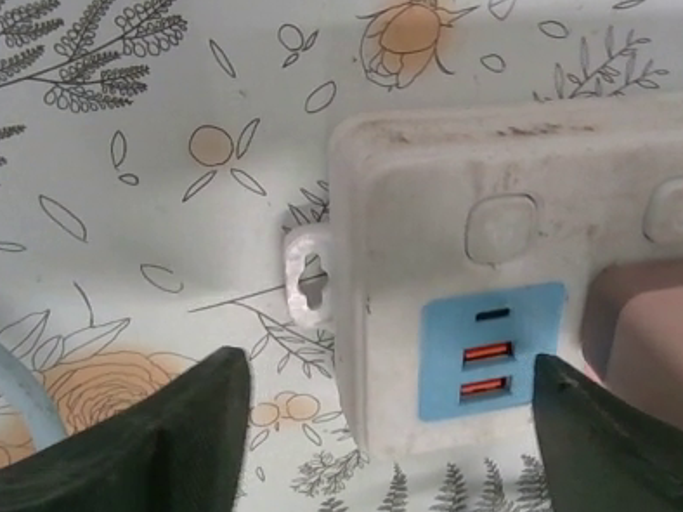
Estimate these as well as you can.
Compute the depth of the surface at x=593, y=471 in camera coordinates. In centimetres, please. Roughly 9.8 cm
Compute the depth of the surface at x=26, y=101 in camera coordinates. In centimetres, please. Roughly 13.8 cm
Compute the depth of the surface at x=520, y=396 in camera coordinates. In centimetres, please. Roughly 16.0 cm
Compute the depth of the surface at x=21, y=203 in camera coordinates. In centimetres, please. Roughly 14.7 cm
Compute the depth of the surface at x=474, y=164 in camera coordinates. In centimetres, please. Roughly 13.0 cm
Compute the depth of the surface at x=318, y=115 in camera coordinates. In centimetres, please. Roughly 15.1 cm
